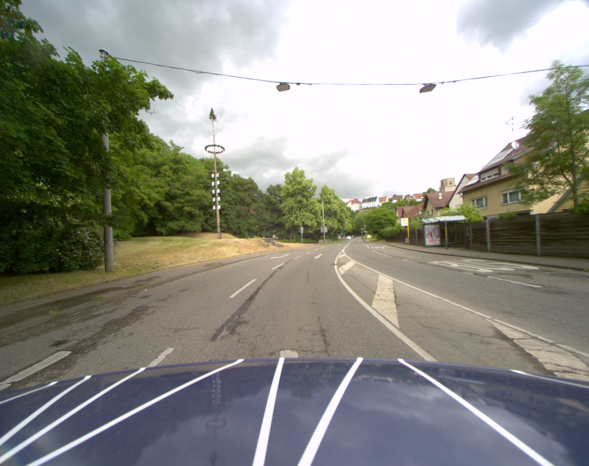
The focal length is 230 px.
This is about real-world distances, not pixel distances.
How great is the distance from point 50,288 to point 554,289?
51.3 feet

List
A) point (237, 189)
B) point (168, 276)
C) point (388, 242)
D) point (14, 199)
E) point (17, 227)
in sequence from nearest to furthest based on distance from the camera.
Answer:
point (14, 199) → point (17, 227) → point (168, 276) → point (388, 242) → point (237, 189)

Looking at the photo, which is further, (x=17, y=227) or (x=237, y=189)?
(x=237, y=189)

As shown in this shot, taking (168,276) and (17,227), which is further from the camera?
(168,276)

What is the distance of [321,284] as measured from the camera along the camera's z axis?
27.5ft

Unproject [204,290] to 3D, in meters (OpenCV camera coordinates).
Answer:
(-3.13, 1.98, 7.75)

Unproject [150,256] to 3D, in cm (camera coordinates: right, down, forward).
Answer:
(-981, 160, 1517)

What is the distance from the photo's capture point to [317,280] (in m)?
9.16

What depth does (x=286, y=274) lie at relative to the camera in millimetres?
10813

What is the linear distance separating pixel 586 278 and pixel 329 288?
8.22 meters

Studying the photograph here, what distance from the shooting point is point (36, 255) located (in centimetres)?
688

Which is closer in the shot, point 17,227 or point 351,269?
point 17,227

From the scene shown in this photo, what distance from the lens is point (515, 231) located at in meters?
13.3

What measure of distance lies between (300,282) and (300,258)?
386 inches

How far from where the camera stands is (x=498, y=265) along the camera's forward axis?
1148 cm

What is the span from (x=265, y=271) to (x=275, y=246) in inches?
734

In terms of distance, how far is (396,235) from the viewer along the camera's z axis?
3940 cm

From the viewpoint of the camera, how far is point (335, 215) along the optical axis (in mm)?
61617

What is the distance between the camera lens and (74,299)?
6.45 m

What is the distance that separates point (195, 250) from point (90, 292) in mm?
13124

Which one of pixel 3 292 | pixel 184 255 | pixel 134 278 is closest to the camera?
pixel 3 292

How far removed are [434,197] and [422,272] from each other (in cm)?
4792

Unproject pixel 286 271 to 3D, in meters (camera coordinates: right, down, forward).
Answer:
(-0.47, 2.00, 11.86)
